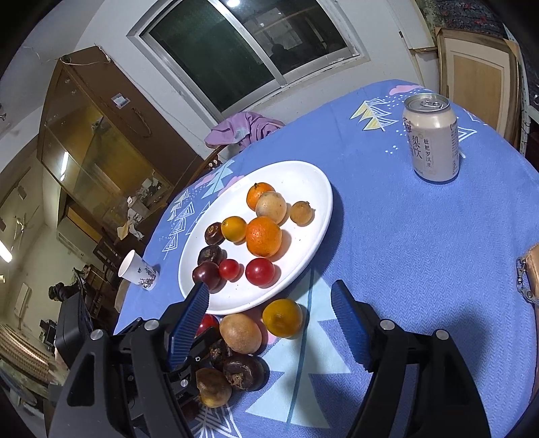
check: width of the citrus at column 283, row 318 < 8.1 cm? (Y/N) Y.
